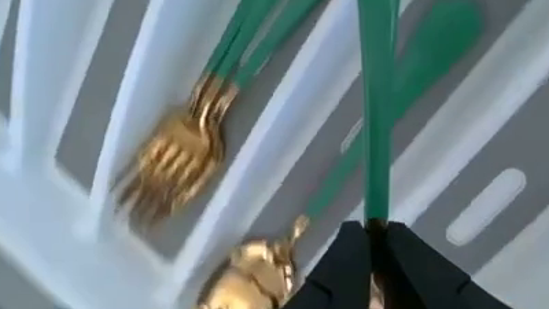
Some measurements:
**What is the range offset of pixel (227, 162) behind pixel (509, 169)?**
0.058 m

**Determine whether the gold spoon near (238, 293) is located at a distance greater than 0.1 m from the camera. Reply YES or NO.**
YES

**Compare pixel (216, 30) with pixel (489, 234): which one is closer to the camera?**
pixel (489, 234)

**Could you figure out which of pixel (545, 58) and pixel (24, 39) is farther away?**
pixel (24, 39)

**Along the viewing direction, how far away is pixel (535, 140)?**
0.159 m

